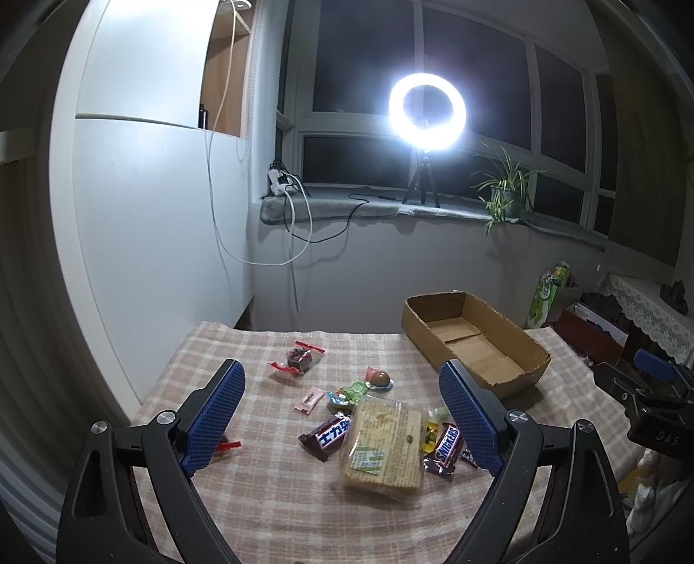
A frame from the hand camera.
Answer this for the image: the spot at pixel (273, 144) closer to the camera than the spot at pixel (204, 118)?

Nope

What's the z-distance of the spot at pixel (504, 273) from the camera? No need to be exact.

85 cm

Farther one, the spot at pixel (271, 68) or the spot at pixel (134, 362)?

The spot at pixel (271, 68)

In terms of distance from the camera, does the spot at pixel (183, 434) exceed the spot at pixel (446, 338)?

Nope

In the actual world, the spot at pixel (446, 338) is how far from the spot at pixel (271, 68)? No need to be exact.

103 cm

